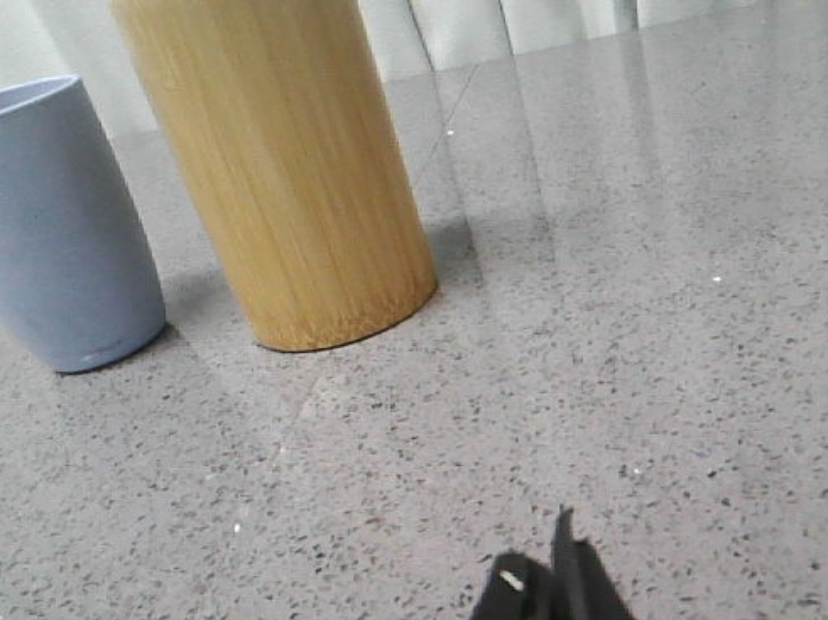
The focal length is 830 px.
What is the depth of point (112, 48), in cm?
74.1
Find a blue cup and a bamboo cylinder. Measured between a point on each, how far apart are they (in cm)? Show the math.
Blue cup: at (66, 230), depth ≈ 32.1 cm
Bamboo cylinder: at (276, 161), depth ≈ 28.5 cm
Difference in the image plane ≈ 9.2 cm
Depth difference = 32.1 − 28.5 = 3.6 cm
Straight-line distance = √(difference in the image plane² + depth difference²) = √(9.2² + 3.6²) = 9.9 cm
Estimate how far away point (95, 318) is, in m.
0.341
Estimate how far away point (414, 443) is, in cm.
25.8
